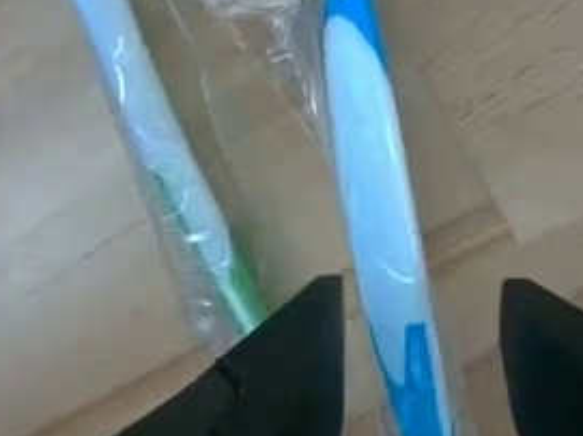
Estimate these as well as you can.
1. Distance of the spot at (362, 280) from the lens? Round it.
roughly 0.11 meters
2. Does the blue-and-white toothbrush at (373, 170) or the spot at (39, 291) sit farther from the camera?
the spot at (39, 291)
3. Find the distance between the spot at (556, 398) and the blue-and-white toothbrush at (373, 170). Round it.
roughly 0.04 meters
